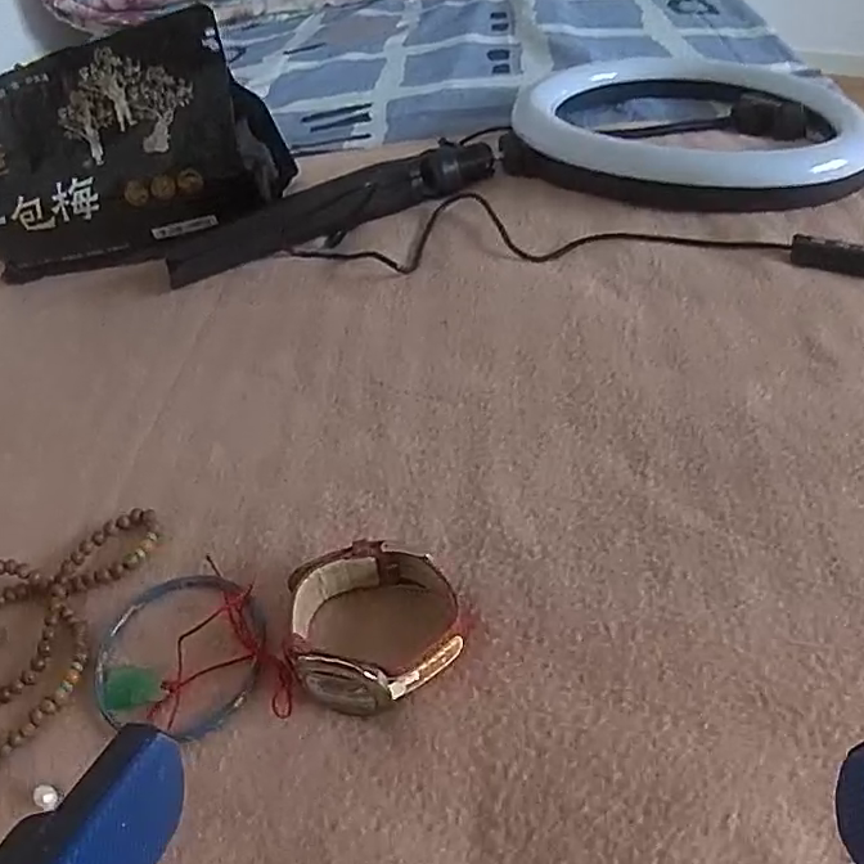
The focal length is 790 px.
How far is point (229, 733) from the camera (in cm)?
24.4
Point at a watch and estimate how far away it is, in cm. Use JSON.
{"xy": [350, 684], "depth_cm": 24.1}
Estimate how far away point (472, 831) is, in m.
0.218
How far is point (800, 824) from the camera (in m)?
0.206
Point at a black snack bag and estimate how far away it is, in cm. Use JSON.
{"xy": [127, 144], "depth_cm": 40.9}
